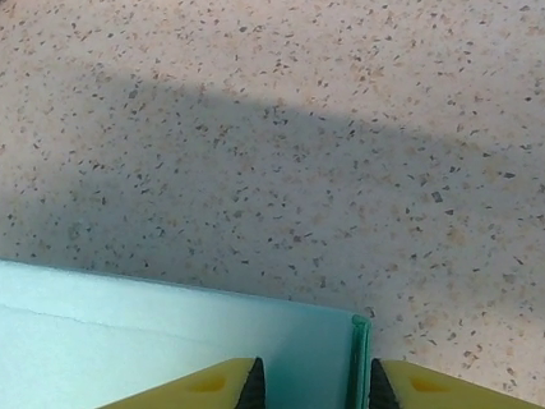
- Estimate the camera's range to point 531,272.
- 17.6 centimeters
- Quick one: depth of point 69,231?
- 24.5 centimeters
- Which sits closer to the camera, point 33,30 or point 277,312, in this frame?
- point 277,312
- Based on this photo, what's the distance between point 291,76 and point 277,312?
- 15.0 centimeters
